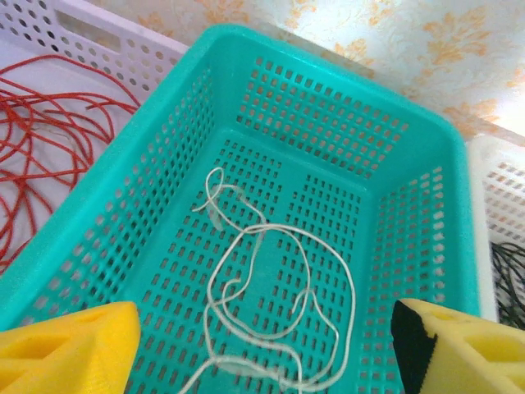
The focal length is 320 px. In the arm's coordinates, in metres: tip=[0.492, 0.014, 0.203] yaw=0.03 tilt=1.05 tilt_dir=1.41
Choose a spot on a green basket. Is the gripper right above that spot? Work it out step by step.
Green basket: at (271, 49)
Going straight down, the gripper lands at: (191, 370)
Offset right in the picture ≈ 0.034 m
Offset up in the picture ≈ 0.259 m
Picture right, in the arm's axes = (cos(yaw), sin(yaw)) = (cos(0.03), sin(0.03)) = (1.000, 0.030)
Picture up, in the arm's axes = (-sin(yaw), cos(yaw)) = (-0.030, 1.000)
Move = offset right * picture right + offset up * picture up = 0.034 * (1.000, 0.030) + 0.259 * (-0.030, 1.000) = (0.026, 0.260) m
Target = tip + move = (0.492, 0.014) + (0.026, 0.260) = (0.518, 0.274) m
Distance to move = sqrt(0.026^2 + 0.260^2) = 0.261 m
Lined up (within 0.02 m)? 0.261 >= 0.02, so no
